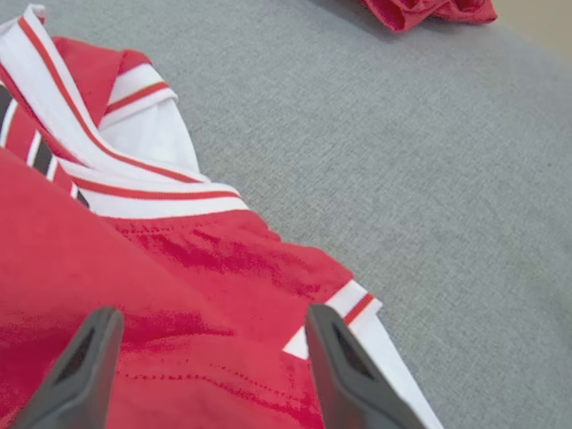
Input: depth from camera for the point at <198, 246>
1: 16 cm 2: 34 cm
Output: 1
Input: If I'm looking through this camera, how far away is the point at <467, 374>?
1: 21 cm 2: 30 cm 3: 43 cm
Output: 1
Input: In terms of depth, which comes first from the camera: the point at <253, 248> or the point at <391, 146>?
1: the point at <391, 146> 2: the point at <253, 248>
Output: 2
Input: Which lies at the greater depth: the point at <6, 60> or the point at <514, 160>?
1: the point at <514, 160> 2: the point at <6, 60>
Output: 1
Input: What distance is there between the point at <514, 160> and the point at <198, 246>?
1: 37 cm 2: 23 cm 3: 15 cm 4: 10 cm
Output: 2
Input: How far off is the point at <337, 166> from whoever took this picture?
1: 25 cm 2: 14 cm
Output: 1
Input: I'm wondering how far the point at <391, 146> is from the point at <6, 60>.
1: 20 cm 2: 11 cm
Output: 1
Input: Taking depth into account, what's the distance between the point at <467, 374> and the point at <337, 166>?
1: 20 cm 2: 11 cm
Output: 2
